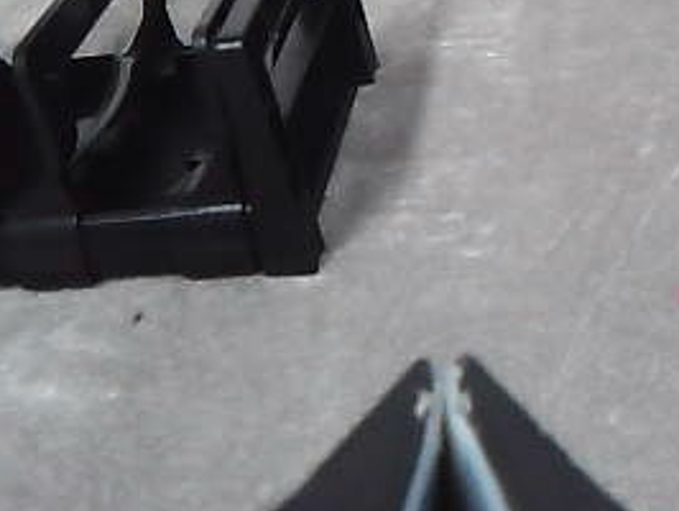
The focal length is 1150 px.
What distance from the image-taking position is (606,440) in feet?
0.867

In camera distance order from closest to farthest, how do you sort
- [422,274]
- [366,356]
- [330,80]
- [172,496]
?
[172,496], [366,356], [422,274], [330,80]

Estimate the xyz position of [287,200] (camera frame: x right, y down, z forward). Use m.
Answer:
(-0.015, -0.016, 0.326)

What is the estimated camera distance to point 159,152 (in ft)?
1.283

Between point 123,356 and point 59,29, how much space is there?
9.6 cm

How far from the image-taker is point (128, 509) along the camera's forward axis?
0.940 ft

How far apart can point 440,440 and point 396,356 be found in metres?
0.192

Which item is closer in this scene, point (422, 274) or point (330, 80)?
point (422, 274)

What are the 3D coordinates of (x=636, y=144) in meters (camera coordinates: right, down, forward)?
(0.091, -0.034, 0.347)

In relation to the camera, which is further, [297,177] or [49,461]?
[297,177]

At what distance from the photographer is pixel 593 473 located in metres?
0.258

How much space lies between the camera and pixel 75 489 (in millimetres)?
296

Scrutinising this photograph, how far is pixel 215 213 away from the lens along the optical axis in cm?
33.7

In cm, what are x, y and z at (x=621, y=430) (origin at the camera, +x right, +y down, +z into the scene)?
(6.5, 4.0, 26.5)

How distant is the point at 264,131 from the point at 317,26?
7.4cm

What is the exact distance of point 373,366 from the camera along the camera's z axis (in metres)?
0.303

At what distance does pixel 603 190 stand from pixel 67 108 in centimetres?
16.0

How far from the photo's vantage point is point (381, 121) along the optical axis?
394 millimetres

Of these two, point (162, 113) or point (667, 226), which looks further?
point (162, 113)

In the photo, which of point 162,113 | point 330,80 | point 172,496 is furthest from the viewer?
point 162,113

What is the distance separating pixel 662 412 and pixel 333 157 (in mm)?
154

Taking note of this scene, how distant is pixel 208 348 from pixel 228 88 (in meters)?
0.073

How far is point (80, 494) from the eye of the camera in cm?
29.4
